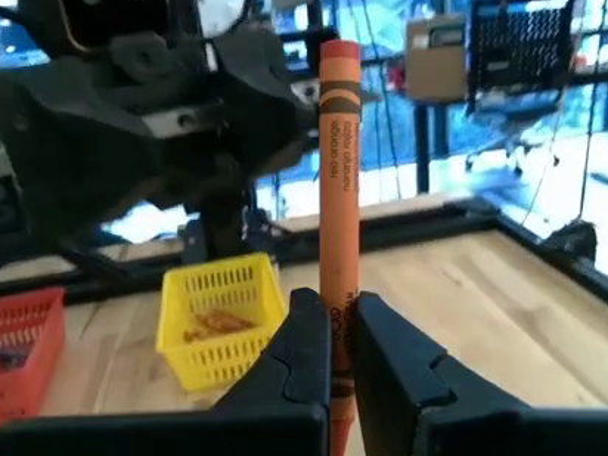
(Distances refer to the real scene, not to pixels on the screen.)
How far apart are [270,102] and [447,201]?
62.1cm

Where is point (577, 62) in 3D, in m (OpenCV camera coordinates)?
(1.350, -0.815, 2.347)

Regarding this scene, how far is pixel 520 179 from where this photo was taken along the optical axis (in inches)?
132.50

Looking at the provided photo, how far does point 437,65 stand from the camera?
2203 mm

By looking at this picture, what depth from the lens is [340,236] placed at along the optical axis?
3.93 inches

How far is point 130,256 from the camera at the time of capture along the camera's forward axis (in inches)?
27.83

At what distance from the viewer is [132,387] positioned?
0.439m

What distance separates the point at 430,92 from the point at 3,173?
228.5 cm

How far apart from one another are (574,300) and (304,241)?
0.330 m

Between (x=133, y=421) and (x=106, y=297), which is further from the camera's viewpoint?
(x=106, y=297)

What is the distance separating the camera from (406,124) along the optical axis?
331.8cm

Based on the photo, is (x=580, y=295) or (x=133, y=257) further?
(x=133, y=257)

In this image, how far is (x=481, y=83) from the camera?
84.12 inches

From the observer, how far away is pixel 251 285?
539 millimetres

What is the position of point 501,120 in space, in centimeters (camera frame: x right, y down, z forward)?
(148.4, -81.1, 359.9)

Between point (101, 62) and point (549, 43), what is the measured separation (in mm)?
2375

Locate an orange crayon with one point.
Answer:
(338, 188)

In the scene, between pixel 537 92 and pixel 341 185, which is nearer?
pixel 341 185
